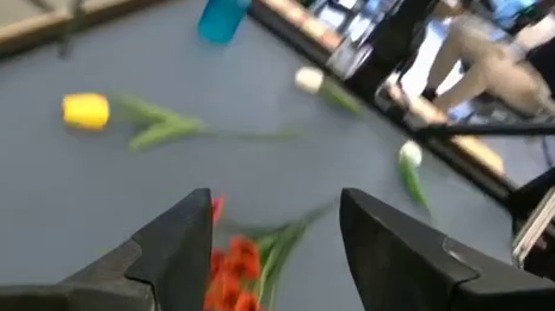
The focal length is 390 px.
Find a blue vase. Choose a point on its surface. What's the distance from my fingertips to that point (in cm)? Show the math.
Where the fingertips would meet: at (277, 208), depth ≈ 11.0 cm
Blue vase: at (222, 10), depth ≈ 62.3 cm
Ahead = object depth - fingertip depth = 62.3 - 11.0 = 51.3 cm
Right of the fingertips ≈ -4.1 cm
Down from the fingertips ≈ -23.0 cm
Total distance = √(ahead² + right² + down²) = √(51.3² + (-4.1)² + (-23.0)²) = 56.4 cm
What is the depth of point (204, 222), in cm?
9.0
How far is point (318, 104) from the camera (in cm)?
67.4
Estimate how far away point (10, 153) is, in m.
0.372
